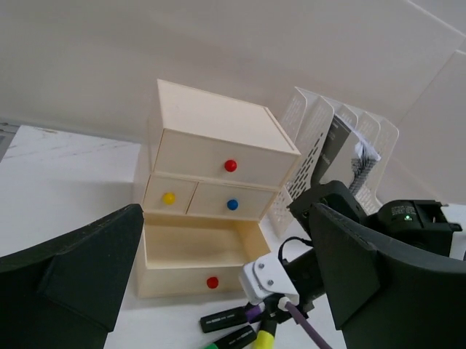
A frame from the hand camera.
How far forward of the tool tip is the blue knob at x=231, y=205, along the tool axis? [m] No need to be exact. That'd be 0.19 m.
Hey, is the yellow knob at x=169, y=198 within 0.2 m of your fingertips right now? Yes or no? No.
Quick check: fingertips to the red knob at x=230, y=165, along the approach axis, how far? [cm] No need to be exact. 21 cm forward.
